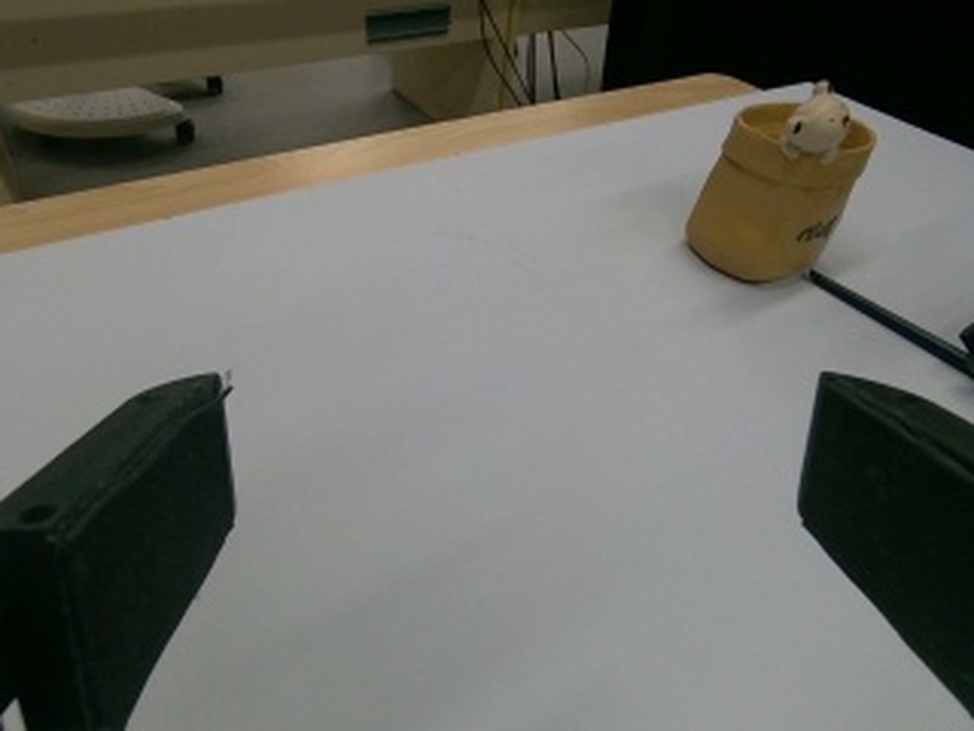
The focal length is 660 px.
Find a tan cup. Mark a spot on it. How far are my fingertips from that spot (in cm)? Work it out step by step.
Where the fingertips would meet: pixel (505, 409), depth ≈ 11.4 cm
Tan cup: pixel (771, 199), depth ≈ 34.1 cm
Ahead = object depth − fingertip depth = 34.1 − 11.4 = 22.7 cm
Right of the fingertips ≈ 15.8 cm
Down from the fingertips ≈ -9.3 cm
Straight-line distance = √(ahead² + right² + down²) = √(22.7² + 15.8² + (-9.3)²) = 29.2 cm
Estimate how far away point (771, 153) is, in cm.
33.0
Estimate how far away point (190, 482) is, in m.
0.08
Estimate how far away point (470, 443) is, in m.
0.27
